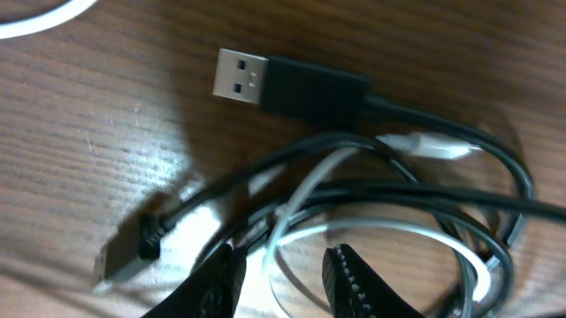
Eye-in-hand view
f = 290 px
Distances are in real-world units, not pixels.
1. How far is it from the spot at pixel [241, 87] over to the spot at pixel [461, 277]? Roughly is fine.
about 4 in
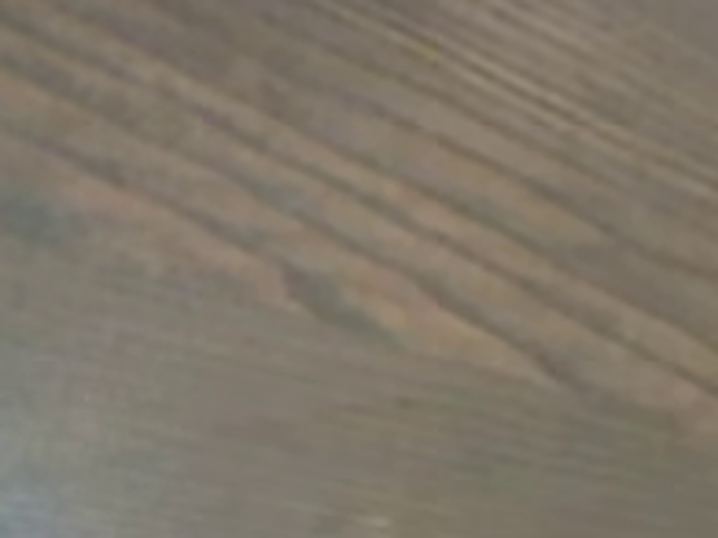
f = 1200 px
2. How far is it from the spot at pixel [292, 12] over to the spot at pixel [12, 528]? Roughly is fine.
about 6 in
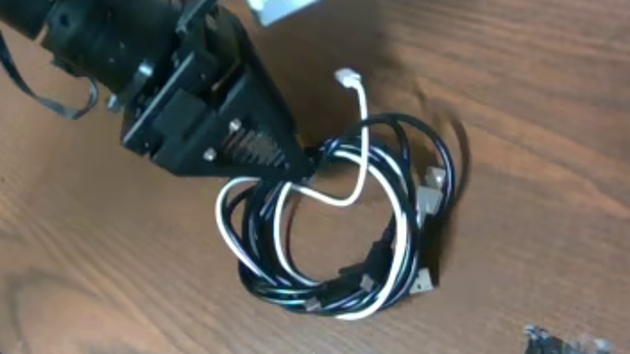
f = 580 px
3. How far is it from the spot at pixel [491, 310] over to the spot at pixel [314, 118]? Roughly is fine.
about 6 in
